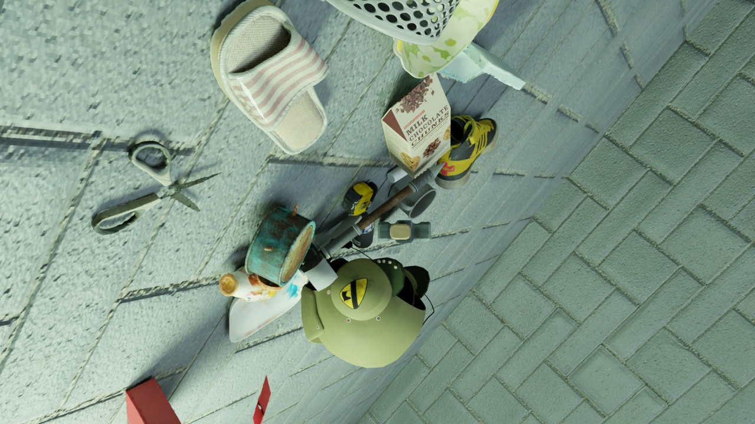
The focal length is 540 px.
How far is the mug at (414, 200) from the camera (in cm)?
114.4
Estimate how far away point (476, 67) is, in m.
0.876
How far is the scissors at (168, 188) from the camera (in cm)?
63.1
